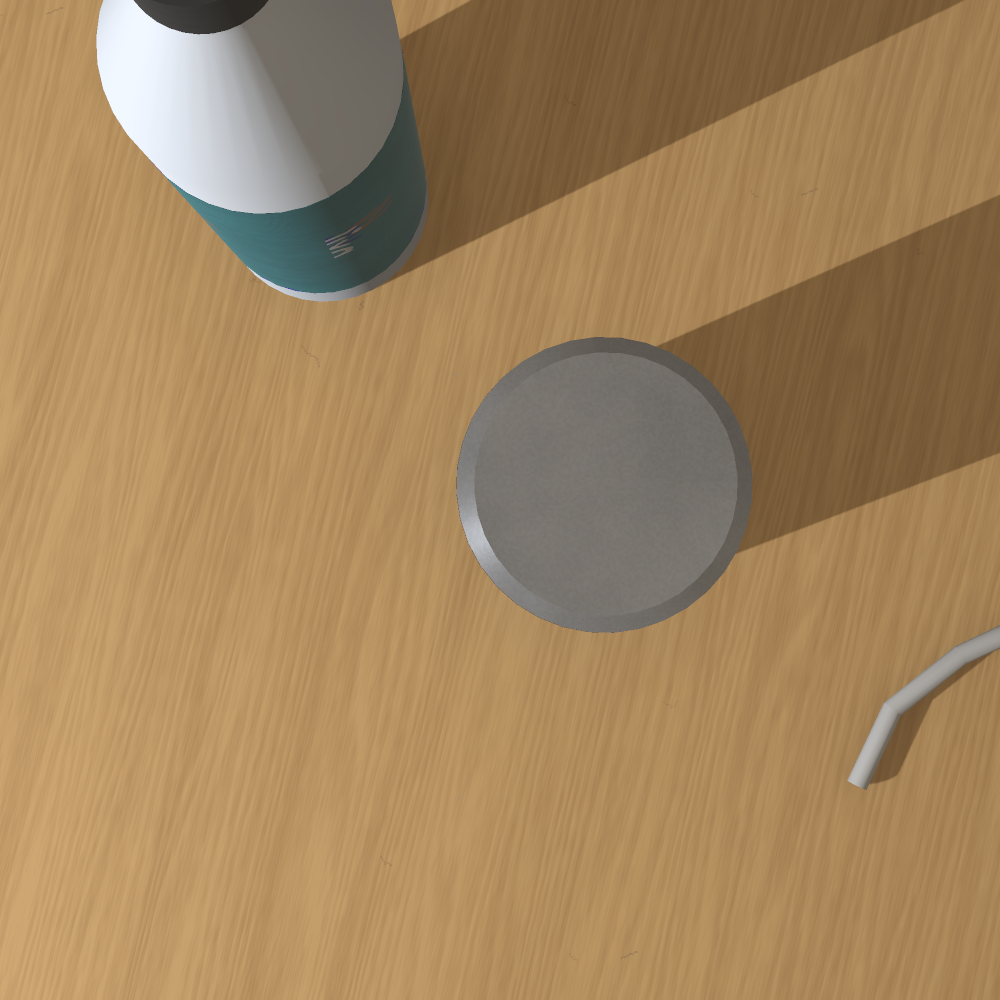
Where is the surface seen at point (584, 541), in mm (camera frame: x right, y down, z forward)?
(19, 9, 307)

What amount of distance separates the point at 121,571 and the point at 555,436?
18.0 cm

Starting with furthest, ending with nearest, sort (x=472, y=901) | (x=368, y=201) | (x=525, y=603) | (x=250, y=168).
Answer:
1. (x=472, y=901)
2. (x=368, y=201)
3. (x=525, y=603)
4. (x=250, y=168)

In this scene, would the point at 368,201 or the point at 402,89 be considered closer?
the point at 402,89

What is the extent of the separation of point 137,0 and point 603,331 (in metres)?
0.21

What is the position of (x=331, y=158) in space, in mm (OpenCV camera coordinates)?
(-35, -72, 295)

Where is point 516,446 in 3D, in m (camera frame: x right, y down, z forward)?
(0.004, -0.012, 0.308)

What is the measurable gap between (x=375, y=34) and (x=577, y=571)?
0.12 meters

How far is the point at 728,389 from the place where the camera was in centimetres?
43.1

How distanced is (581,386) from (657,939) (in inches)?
7.86

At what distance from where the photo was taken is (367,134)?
29.8 cm

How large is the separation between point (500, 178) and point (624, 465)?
0.16m

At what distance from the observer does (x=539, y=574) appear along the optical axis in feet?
1.01

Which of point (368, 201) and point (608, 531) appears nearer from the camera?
point (608, 531)

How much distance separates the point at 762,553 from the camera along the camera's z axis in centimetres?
42.9

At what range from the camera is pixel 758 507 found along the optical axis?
0.43 m

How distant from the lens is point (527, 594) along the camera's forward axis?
0.31 m

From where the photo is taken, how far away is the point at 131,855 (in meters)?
0.43

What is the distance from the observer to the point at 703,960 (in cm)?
42.6

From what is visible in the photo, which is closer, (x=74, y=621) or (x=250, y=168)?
(x=250, y=168)

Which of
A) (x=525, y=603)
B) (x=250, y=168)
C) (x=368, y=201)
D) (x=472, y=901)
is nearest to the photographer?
(x=250, y=168)

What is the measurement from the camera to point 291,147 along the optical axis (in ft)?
0.94
